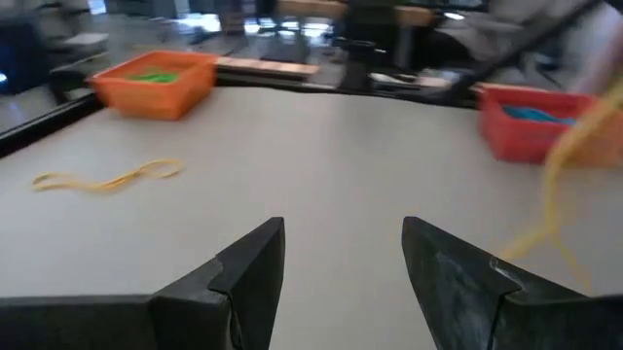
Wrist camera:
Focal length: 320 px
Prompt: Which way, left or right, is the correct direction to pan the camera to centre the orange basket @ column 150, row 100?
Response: left

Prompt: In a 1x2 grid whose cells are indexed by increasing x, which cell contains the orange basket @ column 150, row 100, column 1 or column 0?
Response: column 0

